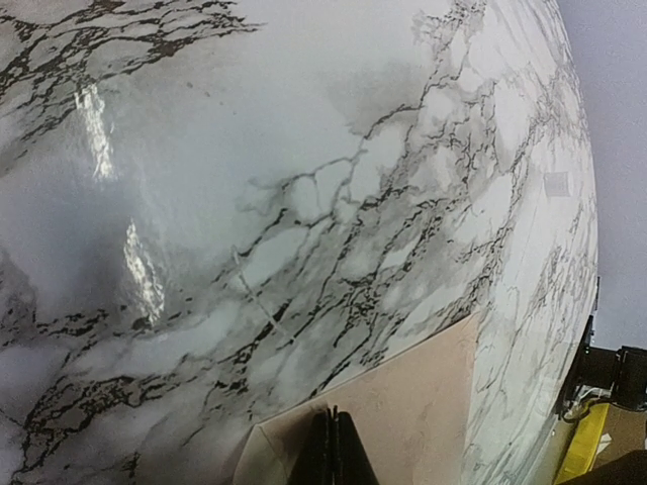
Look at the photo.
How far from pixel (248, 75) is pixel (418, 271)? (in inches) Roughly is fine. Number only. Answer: 3
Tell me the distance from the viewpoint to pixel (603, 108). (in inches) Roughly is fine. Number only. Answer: 16
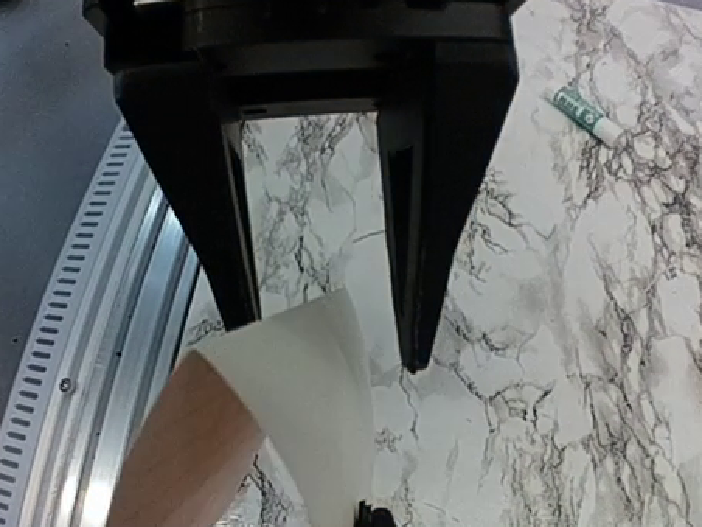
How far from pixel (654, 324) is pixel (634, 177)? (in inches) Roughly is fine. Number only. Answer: 5
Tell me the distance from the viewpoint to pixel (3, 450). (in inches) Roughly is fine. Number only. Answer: 12
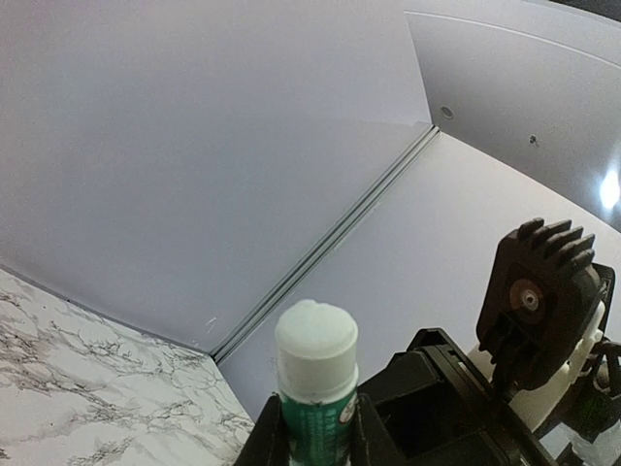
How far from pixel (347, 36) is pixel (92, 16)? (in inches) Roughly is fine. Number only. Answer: 19
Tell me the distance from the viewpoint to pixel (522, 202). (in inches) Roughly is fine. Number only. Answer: 29
